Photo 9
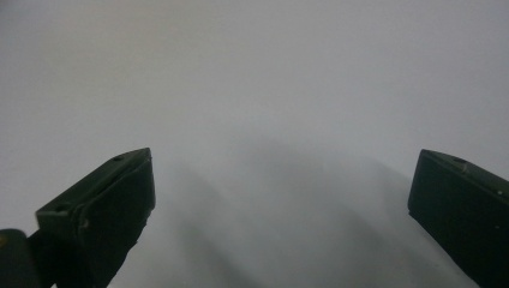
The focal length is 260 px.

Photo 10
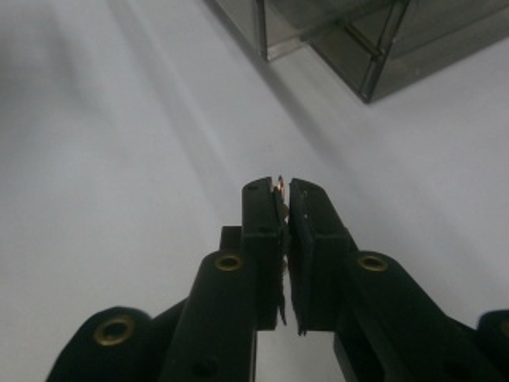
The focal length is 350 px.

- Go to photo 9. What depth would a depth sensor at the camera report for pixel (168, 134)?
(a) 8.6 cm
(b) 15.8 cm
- (b)
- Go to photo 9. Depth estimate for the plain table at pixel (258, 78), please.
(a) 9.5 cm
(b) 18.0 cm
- (b)
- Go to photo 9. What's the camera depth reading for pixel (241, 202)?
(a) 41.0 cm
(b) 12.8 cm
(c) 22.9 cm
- (b)
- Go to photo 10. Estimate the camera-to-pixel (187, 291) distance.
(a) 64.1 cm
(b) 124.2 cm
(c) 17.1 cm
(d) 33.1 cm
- (c)
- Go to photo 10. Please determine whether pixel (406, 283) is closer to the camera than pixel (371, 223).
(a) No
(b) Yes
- (b)
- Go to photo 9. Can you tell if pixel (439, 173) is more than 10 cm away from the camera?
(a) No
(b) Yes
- (a)
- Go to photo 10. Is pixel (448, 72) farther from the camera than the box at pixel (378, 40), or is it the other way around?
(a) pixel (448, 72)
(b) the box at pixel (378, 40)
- (a)
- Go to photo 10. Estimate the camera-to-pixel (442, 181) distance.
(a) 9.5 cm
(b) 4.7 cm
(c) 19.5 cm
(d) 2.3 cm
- (c)
